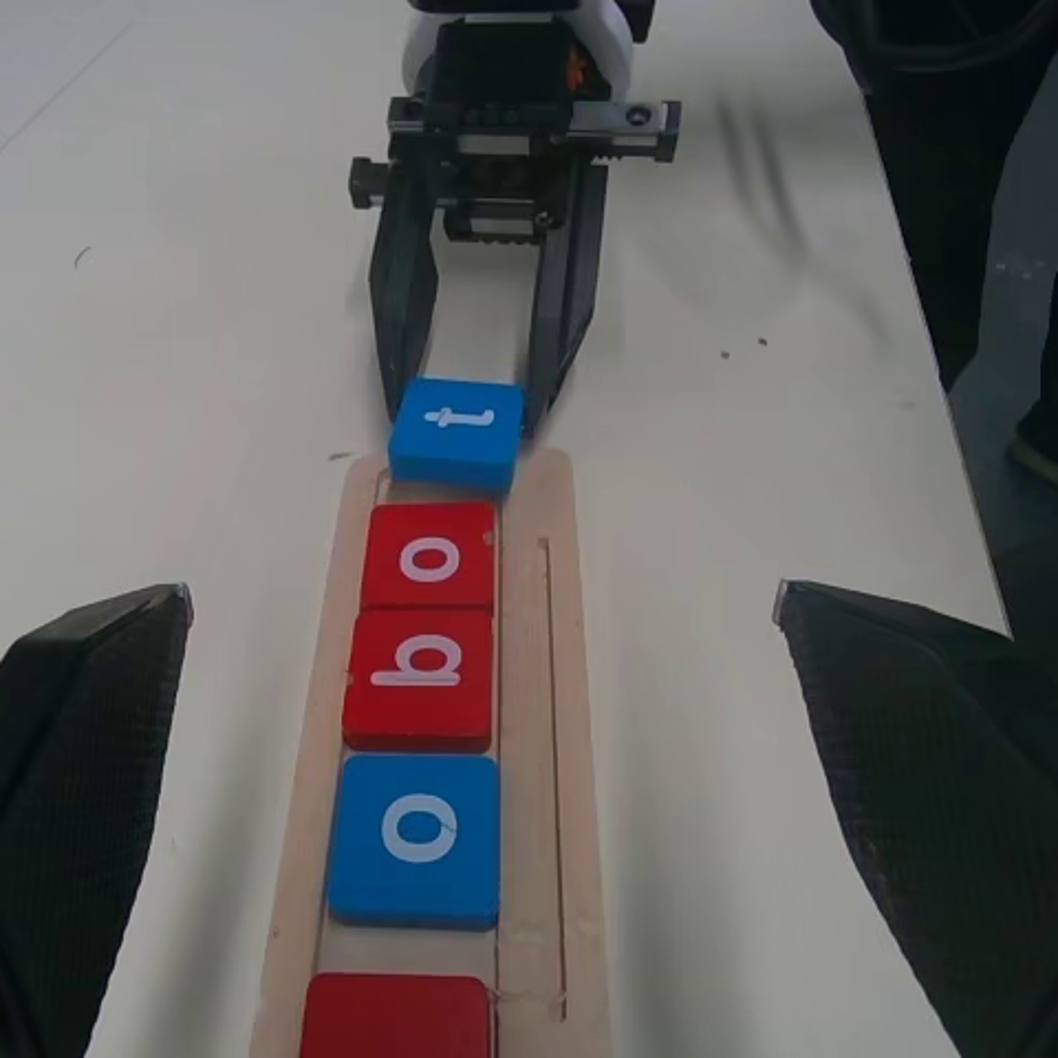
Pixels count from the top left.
measured depth of the blue block at column 417, row 816 (cm) = 15.2
the blue block at column 417, row 816 measured width (cm) = 2.9
